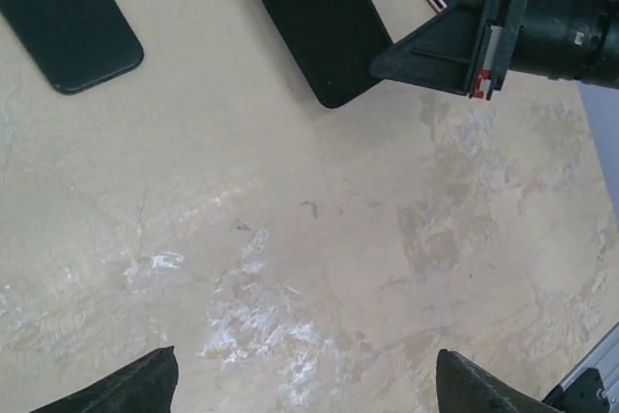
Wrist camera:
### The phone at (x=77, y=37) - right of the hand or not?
No.

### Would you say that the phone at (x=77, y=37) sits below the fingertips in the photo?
No.

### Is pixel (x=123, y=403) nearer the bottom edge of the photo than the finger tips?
Yes.

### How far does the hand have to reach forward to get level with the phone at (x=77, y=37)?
0.271 m.

